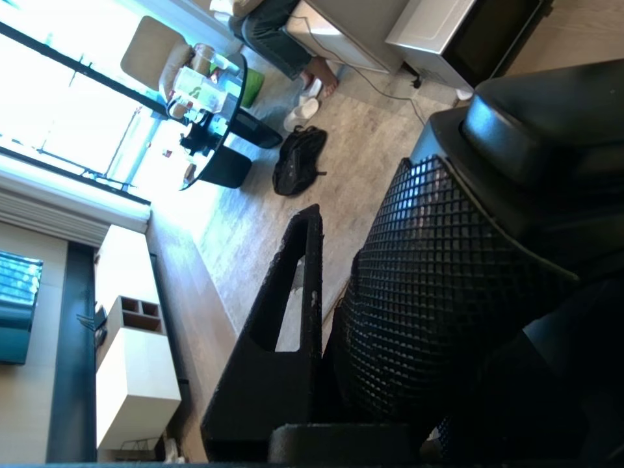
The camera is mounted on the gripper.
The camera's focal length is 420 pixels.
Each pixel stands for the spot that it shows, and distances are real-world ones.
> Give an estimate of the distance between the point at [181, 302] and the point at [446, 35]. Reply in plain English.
Close to 2.44 m.
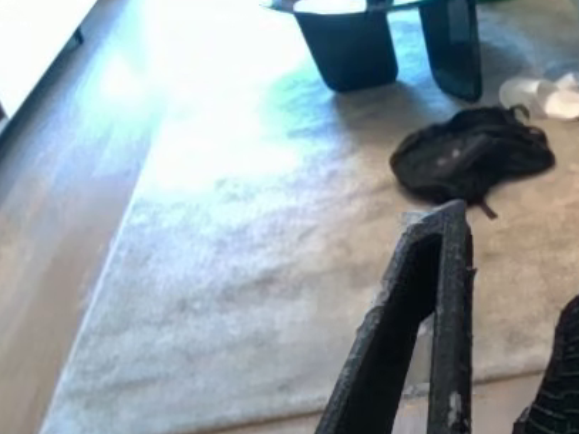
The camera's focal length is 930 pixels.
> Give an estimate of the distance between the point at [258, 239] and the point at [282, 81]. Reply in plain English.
Close to 0.91 m.
